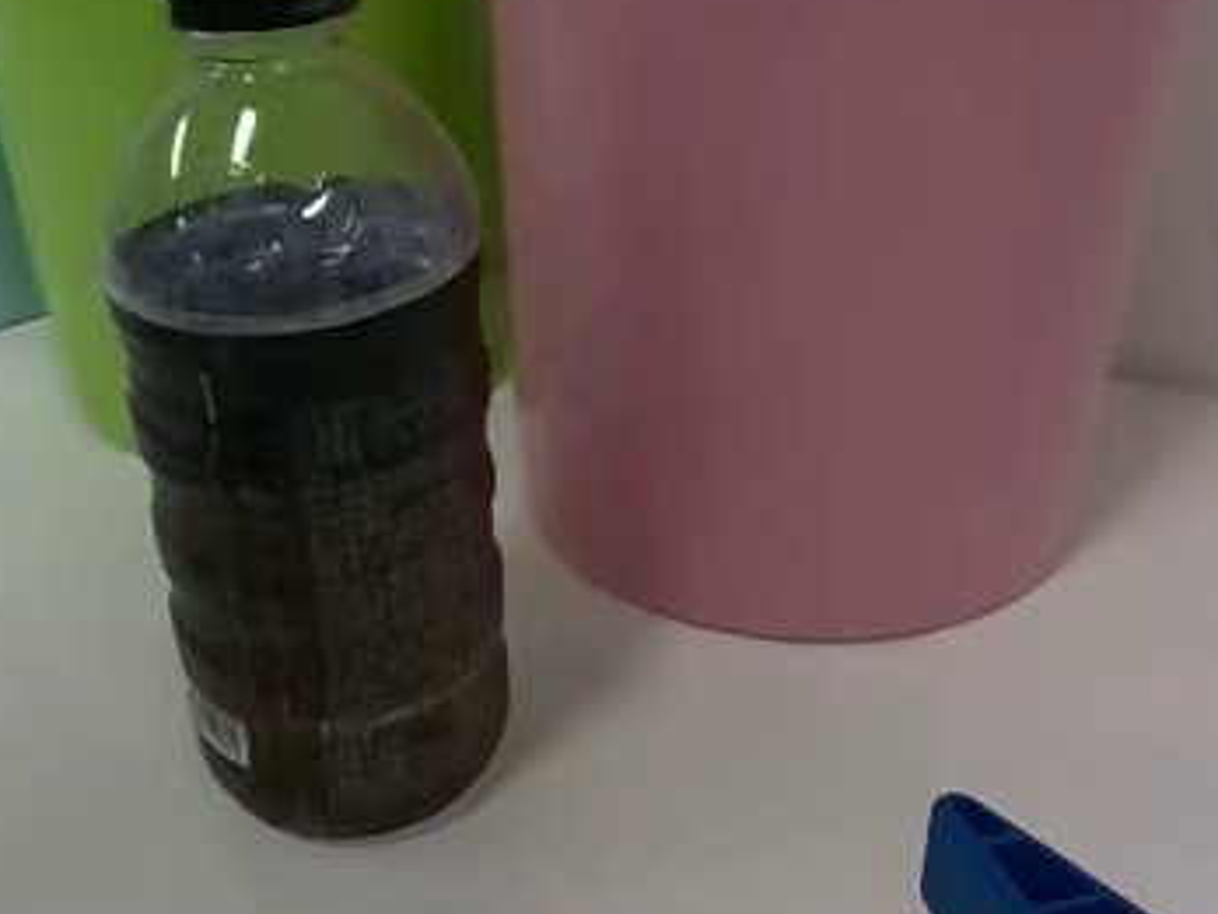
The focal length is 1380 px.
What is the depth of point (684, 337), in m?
0.30
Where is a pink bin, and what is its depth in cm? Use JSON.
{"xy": [848, 36], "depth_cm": 25.1}
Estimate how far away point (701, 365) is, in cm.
30.0
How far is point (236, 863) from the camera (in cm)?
28.3
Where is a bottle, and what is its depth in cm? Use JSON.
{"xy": [316, 383], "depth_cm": 22.8}
